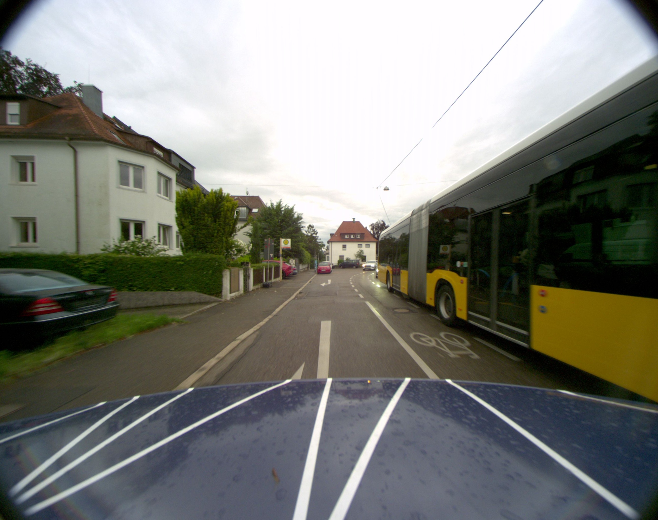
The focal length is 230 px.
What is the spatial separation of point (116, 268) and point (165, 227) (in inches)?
259

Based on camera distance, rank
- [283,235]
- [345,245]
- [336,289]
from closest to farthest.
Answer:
[336,289]
[283,235]
[345,245]

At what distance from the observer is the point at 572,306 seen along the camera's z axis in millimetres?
2467

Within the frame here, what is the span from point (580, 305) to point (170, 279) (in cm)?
1105

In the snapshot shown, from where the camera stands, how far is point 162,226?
551 inches

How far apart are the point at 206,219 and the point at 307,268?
104ft

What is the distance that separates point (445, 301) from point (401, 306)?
10.7 ft

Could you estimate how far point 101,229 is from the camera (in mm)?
11769

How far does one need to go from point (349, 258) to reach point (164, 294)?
52.0 metres

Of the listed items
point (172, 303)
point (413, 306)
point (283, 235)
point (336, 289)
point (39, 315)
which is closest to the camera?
point (39, 315)

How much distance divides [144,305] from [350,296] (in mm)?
8321

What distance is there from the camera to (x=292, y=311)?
27.2ft

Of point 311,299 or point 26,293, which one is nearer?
point 26,293

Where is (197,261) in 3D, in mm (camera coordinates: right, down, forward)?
(-5201, -32, 9028)

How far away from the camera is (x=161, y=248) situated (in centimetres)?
1405

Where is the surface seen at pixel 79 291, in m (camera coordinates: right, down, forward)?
(-5.23, 0.59, 4.82)

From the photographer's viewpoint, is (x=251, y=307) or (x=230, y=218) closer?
(x=251, y=307)

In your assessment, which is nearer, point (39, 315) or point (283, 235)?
point (39, 315)

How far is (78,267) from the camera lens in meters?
8.84

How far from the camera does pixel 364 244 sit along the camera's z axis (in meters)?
59.8

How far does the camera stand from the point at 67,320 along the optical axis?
4.03 m

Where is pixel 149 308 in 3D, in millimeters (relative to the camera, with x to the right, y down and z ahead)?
(-6946, 1747, 8855)

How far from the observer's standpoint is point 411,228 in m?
7.71
